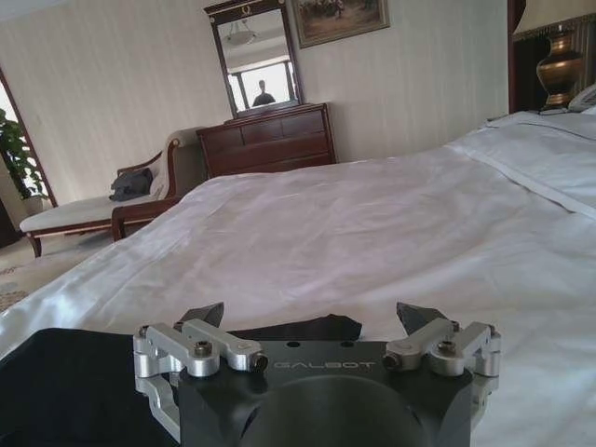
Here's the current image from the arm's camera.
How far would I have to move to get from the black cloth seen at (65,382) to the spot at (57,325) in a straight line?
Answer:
22 centimeters
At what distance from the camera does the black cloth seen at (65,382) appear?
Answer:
45 centimeters
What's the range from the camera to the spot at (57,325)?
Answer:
63 centimeters
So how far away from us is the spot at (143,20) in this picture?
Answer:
341 centimeters
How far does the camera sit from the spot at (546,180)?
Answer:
76 centimeters
